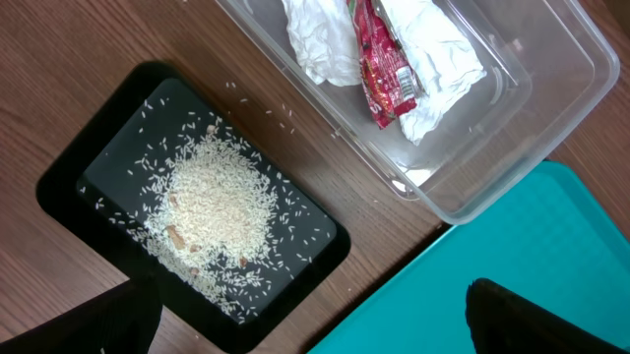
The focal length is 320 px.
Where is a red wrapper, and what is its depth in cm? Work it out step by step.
Position in the image: (390, 85)
Edges: (361, 65), (401, 53)
Apparent size = sqrt((401 - 361)^2 + (65 - 53)^2) = 42 px
Physical size: about 4.0 cm
Depth = focal length * physical size / apparent size = 320 * 4.0 / 42 = 30.5 cm
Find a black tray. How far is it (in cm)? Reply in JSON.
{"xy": [154, 102], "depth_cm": 33.1}
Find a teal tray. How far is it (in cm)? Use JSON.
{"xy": [545, 245], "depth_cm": 38.3}
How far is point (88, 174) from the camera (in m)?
0.340
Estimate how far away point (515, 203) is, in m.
0.373
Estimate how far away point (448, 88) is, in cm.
32.9
